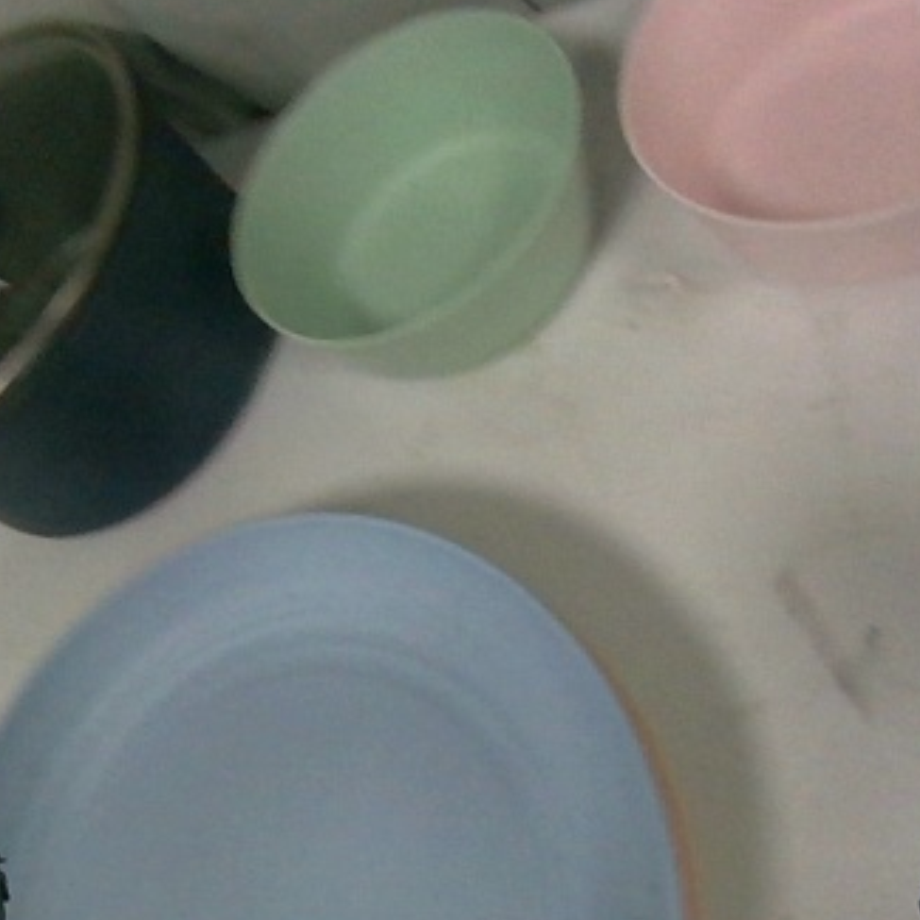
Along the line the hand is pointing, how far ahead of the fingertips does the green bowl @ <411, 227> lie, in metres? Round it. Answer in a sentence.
The approach-axis offset between the TCP and the green bowl @ <411, 227> is 0.32 m.
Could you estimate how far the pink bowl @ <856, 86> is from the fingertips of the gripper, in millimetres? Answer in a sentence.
The gap from the gripper tips to the pink bowl @ <856, 86> is around 309 mm.
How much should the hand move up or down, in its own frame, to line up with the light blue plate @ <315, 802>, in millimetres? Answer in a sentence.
The gripper's vertical error to the light blue plate @ <315, 802>, expressed in its own frame, is 143 mm down.
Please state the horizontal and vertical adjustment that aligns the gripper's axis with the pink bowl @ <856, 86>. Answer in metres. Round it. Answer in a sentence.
The sideways and vertical offset from the gripper's axis to the pink bowl @ <856, 86> is 0.14 m to the right and 0.04 m up.
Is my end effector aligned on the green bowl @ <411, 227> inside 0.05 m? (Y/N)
Y
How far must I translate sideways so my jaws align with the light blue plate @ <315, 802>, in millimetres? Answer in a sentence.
The left/right displacement of the light blue plate @ <315, 802> relative to the tool tip is 12 mm to the left.
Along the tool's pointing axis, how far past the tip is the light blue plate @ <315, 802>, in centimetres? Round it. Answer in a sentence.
Along the tool axis, the light blue plate @ <315, 802> sits beyond the tool tip by 18 cm.
